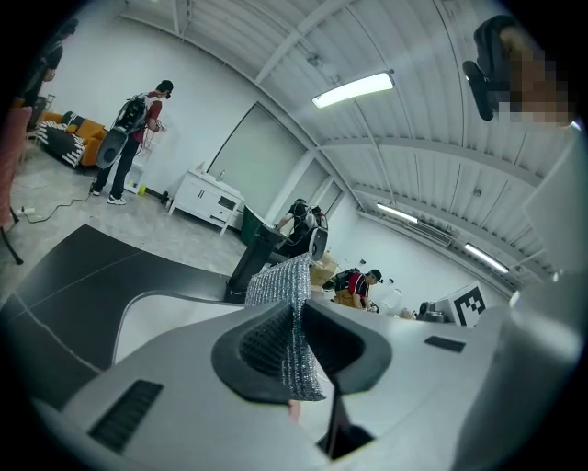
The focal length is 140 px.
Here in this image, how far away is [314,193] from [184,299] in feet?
12.575

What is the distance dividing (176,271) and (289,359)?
0.297m

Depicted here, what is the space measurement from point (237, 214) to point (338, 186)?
2.975 meters

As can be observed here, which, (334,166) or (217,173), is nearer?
(217,173)

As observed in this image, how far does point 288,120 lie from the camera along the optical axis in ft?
8.249

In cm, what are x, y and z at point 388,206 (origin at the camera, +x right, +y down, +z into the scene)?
(247.5, -75.8, 325.2)

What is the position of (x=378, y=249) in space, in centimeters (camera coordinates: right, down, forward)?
(278.1, 49.0, 418.0)

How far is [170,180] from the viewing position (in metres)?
1.856

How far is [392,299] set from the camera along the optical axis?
3319mm

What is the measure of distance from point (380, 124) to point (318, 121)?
1293 millimetres

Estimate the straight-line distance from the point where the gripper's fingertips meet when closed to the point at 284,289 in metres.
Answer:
0.022

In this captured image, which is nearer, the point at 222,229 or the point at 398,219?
the point at 222,229

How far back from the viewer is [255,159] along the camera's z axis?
2624 millimetres

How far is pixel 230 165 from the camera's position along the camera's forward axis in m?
2.410

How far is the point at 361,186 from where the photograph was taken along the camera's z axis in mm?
3681

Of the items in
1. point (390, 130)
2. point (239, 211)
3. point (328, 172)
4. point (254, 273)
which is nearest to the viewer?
point (254, 273)

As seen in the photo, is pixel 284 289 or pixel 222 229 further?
pixel 222 229

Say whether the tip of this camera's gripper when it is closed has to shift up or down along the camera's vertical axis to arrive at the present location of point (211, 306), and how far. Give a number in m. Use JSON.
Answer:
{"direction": "down", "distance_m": 0.098}

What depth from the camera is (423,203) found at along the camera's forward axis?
2.446 m

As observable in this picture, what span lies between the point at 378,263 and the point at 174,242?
16.487ft

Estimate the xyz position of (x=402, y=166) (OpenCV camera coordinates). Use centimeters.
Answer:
(198.6, -127.2, 202.3)

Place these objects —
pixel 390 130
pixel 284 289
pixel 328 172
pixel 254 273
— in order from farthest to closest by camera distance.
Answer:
pixel 328 172
pixel 390 130
pixel 254 273
pixel 284 289

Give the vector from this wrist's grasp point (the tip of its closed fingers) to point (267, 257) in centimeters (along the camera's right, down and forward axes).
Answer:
(-7.1, -0.2, 20.4)

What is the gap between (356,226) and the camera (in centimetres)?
493.9

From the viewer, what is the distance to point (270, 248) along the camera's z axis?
30.6 cm

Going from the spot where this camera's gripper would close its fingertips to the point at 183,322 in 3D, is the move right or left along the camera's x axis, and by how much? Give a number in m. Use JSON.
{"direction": "left", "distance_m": 0.233}

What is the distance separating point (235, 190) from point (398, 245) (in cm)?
478.3
